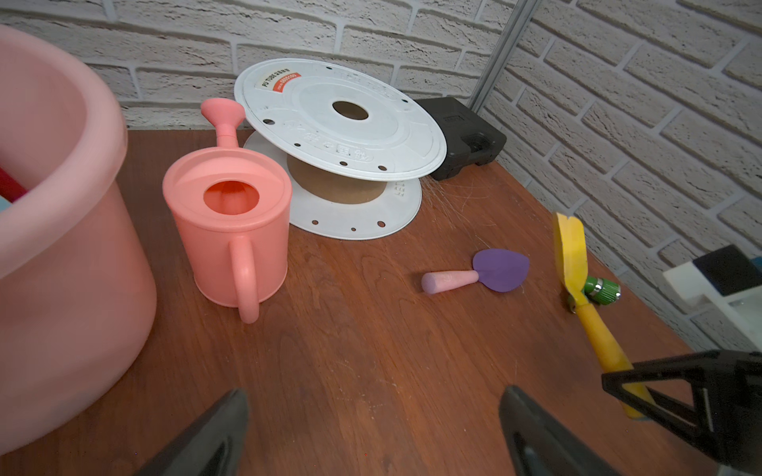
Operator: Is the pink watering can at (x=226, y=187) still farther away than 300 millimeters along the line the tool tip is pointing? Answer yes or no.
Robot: No.
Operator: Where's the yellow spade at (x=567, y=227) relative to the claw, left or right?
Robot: Right.
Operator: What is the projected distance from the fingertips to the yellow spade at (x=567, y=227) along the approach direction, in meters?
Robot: 0.253 meters.
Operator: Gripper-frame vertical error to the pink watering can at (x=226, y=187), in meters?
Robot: Up by 0.028 meters.
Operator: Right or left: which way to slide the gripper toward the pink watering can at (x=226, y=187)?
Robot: Left.
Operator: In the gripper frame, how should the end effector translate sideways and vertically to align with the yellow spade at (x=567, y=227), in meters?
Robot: Right by 0.247 meters, down by 0.046 meters.
